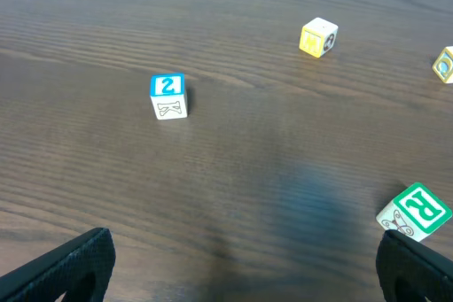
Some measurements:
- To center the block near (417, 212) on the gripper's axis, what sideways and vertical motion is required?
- Go 12 cm right and 5 cm down.
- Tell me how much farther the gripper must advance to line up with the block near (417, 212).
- 8 cm more.
